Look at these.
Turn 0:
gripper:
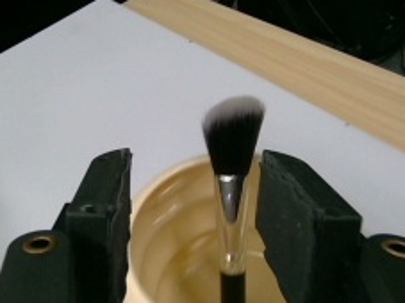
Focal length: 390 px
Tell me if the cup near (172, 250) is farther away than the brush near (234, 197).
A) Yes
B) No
A
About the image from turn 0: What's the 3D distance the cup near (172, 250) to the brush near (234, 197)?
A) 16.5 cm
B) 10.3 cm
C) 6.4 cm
C
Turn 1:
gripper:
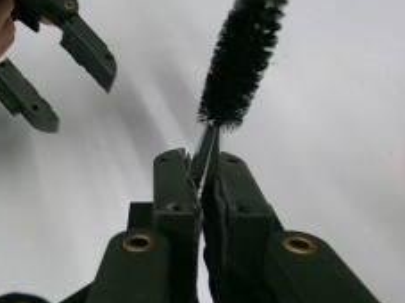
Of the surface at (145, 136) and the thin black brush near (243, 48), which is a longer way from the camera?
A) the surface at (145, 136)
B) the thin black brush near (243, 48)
A
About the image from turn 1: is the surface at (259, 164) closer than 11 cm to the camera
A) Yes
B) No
B
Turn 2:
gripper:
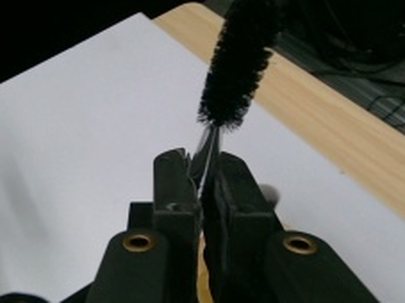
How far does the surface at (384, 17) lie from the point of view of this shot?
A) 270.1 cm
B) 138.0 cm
B
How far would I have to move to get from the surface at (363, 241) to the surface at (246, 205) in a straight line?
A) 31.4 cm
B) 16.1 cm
A
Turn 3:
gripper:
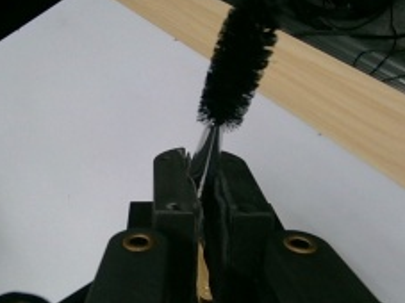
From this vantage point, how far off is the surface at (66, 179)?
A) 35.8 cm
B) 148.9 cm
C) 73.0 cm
A
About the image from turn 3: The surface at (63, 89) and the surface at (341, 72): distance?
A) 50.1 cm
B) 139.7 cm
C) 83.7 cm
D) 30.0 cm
D
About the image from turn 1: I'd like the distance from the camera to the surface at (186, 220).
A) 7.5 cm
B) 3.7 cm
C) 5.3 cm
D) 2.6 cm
A
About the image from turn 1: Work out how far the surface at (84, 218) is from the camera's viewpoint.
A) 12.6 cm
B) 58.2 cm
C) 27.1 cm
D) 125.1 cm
C
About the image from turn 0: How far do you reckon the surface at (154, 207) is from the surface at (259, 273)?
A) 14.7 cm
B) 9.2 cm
B
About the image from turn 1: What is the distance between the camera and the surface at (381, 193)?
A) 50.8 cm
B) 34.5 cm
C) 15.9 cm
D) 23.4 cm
D
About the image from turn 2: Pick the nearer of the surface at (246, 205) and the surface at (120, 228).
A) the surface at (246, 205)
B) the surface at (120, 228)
A
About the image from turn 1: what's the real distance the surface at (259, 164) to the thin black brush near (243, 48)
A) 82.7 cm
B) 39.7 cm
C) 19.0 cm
C
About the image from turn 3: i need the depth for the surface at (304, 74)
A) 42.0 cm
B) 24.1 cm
A
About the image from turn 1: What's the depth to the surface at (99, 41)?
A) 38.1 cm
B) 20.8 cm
B
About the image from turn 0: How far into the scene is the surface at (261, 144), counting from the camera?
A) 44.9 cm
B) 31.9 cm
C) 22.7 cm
B
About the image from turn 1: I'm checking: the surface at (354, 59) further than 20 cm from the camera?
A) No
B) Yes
B
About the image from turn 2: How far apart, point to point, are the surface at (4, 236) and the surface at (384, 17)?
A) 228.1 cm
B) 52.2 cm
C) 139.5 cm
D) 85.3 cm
C
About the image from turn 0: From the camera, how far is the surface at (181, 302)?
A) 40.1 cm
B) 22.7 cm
B
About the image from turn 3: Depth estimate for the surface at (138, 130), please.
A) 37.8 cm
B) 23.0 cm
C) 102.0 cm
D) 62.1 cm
A
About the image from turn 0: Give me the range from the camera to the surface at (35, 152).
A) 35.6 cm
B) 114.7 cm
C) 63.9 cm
A
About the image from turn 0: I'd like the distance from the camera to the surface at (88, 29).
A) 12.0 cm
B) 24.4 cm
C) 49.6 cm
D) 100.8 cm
C
